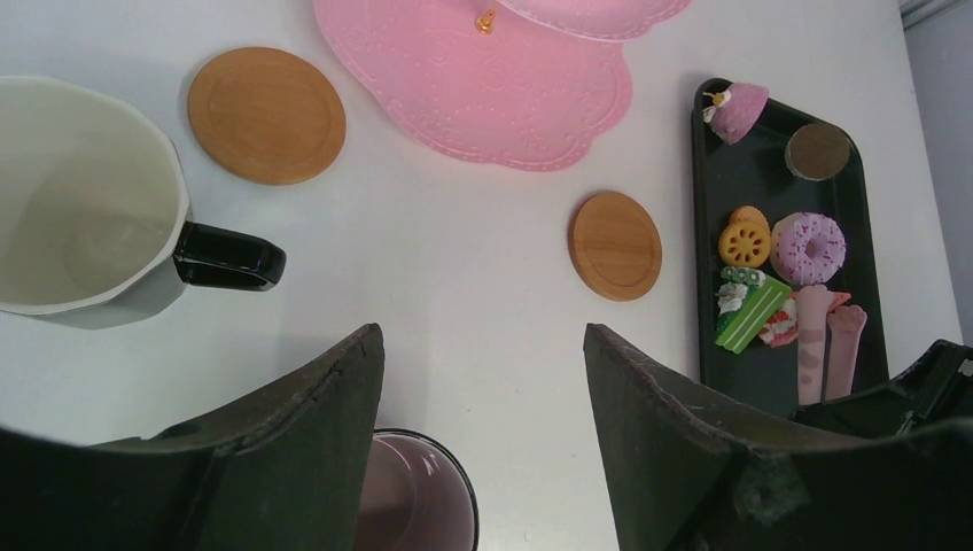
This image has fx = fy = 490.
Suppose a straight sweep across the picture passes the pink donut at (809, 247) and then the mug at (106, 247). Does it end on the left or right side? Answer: left
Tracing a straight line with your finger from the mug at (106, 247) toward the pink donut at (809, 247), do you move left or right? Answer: right
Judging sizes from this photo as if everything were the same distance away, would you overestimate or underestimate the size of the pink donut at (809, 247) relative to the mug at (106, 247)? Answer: underestimate
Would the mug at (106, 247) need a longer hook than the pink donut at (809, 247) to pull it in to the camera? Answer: no
